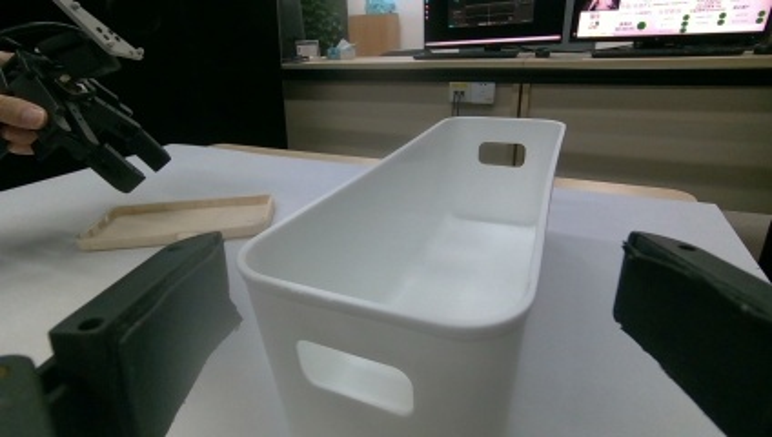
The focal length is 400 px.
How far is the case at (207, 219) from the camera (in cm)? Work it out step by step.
Actual span ≈ 17.8 cm
Edges: (87, 230), (273, 213)
Span in pixels = √((273 - 87)² + (230 - 213)²) = 187 px
Depth = focal length · actual span / span in pixels = 400 · 17.8 / 187 = 38.1 cm
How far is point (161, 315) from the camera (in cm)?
6.6
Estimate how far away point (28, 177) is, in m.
1.226
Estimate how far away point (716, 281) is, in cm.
6.8
